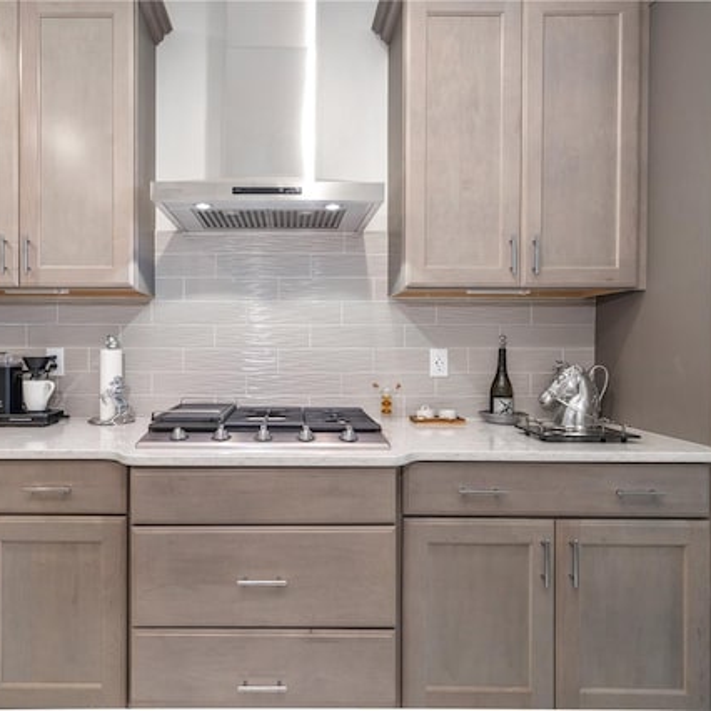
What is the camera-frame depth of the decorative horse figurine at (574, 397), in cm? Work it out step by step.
Edge pixels: (539, 396), (604, 396)
Physical span parallel to the image plane ≈ 22.0 cm
Span in pixels = 604 − 539 = 65 px
Focal length ≈ 620 px
Depth = focal length × physical span / span in pixels = 620 × 22.0 / 65 = 209.8 cm
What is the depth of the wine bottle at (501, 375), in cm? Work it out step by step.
Edge pixels: (501, 336), (501, 416)
Physical span parallel to the image plane ≈ 32.8 cm
Span in pixels = 416 − 336 = 80 px
Depth = focal length × physical span / span in pixels = 620 × 32.8 / 80 = 254.2 cm
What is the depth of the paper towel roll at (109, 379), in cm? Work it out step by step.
Edge pixels: (111, 348), (110, 420)
Physical span parallel to the image plane ≈ 27.8 cm
Span in pixels = √((111 − 110)² + (420 − 348)²) = 72 px
Depth = focal length × physical span / span in pixels = 620 × 27.8 / 72 = 239.4 cm
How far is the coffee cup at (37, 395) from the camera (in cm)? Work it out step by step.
Edge pixels: (22, 390), (55, 390)
Physical span parallel to the image plane ≈ 12.8 cm
Span in pixels = 55 − 22 = 33 px
Depth = focal length × physical span / span in pixels = 620 × 12.8 / 33 = 240.5 cm
